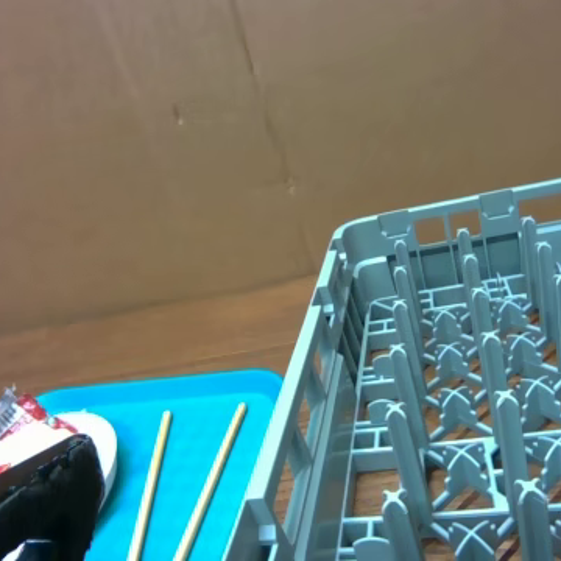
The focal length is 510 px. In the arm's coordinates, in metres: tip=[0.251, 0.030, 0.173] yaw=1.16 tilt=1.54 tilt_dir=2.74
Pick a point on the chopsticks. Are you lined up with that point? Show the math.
Chopsticks: pixel (215, 468)
Going straight down, the gripper lands: below the picture
Offset right in the picture ≈ -0.139 m
Offset up in the picture ≈ 0.195 m
Picture right, in the arm's axes = (cos(yaw), sin(yaw)) = (cos(1.16), sin(1.16)) = (0.399, 0.917)
Picture up, in the arm's axes = (-sin(yaw), cos(yaw)) = (-0.917, 0.399)
Move = offset right × picture right + offset up × picture up = -0.139 × (0.399, 0.917) + 0.195 × (-0.917, 0.399) = (-0.234, -0.050) m
Target = tip + move = (0.251, 0.030) + (-0.234, -0.050) = (0.017, -0.020) m
Length of the move = √((-0.234)² + (-0.050)²) = 0.239 m
Lined up (within 0.02 m)? 0.239 ≥ 0.02, so no
